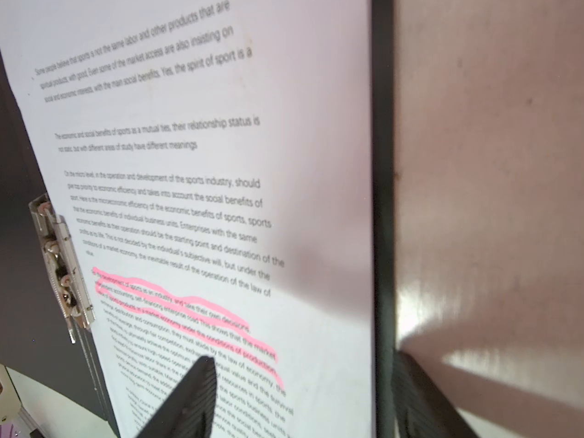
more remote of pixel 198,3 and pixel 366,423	pixel 366,423
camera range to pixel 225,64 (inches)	3.9
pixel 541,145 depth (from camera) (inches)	2.5
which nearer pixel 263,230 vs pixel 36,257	pixel 263,230
